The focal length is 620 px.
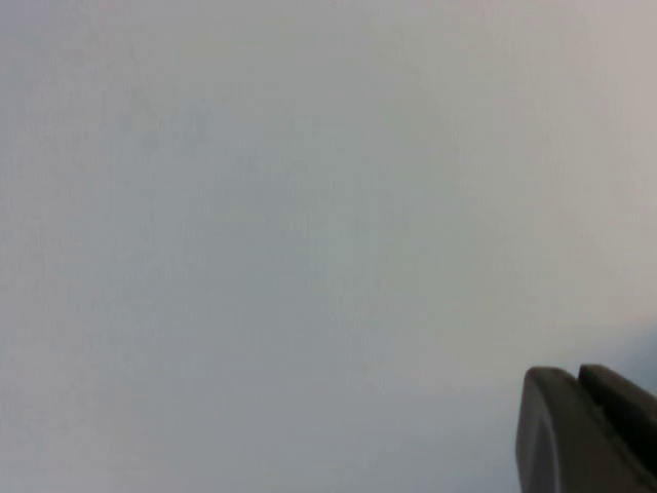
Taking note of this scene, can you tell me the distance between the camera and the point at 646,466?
83 millimetres

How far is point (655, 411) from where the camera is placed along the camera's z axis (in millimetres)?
91

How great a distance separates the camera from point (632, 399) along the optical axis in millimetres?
95

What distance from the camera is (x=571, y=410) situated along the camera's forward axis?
0.299 ft

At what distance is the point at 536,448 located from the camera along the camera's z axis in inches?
4.01

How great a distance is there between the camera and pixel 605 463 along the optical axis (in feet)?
0.252

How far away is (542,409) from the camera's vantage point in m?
0.096
